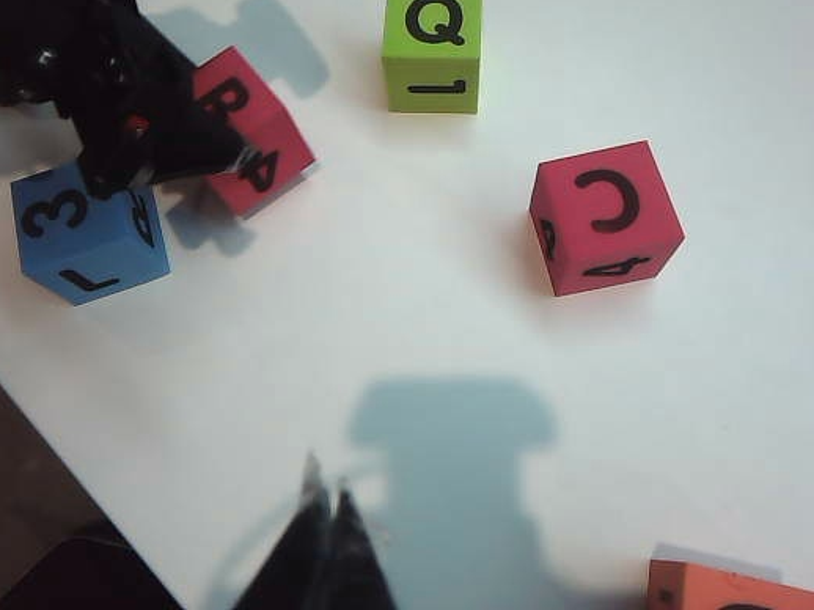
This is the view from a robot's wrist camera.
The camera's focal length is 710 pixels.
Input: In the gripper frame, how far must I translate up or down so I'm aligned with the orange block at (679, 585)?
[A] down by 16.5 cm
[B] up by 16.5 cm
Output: [A]
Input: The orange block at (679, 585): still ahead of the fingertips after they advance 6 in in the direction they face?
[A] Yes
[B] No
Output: [B]
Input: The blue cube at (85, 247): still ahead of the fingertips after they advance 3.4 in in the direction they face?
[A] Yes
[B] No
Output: [A]
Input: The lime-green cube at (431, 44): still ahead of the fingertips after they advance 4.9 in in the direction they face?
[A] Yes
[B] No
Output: [A]
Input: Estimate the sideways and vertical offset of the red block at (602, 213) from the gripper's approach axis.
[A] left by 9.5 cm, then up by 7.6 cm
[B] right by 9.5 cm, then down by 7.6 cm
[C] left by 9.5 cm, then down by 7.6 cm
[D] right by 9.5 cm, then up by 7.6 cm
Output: [B]
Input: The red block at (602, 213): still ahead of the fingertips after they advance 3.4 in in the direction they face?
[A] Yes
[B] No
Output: [A]
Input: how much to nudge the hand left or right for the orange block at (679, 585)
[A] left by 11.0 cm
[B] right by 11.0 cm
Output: [B]
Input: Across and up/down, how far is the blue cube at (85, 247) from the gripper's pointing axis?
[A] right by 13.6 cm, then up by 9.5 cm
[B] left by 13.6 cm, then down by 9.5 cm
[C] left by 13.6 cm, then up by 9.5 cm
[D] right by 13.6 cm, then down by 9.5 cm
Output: [B]
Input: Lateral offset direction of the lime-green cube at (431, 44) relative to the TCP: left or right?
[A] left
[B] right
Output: [B]
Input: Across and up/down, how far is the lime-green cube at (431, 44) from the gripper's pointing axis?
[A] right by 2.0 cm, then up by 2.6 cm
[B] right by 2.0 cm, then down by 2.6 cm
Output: [B]
